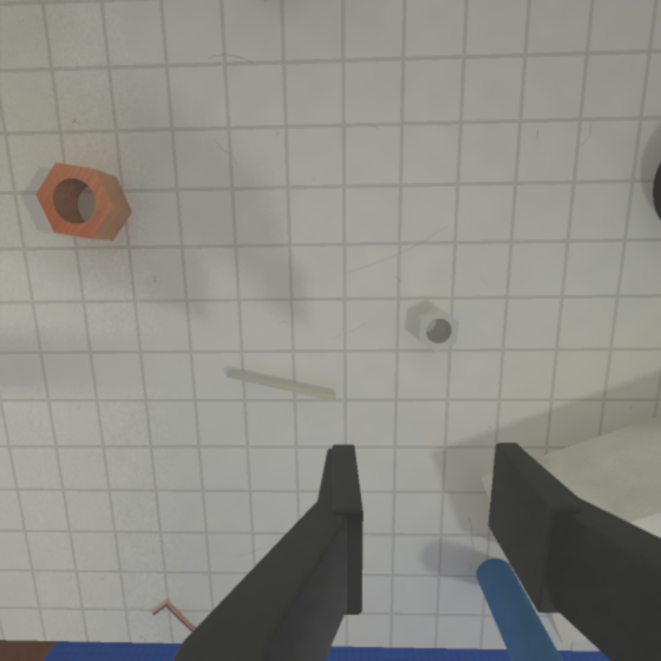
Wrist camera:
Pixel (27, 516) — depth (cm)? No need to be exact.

23 cm

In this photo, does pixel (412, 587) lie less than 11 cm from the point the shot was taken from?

no

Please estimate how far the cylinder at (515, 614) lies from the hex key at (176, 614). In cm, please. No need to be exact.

20 cm

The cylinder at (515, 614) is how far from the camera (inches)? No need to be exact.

7 in

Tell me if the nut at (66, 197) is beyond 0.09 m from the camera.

yes

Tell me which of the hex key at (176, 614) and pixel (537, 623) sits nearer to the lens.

pixel (537, 623)

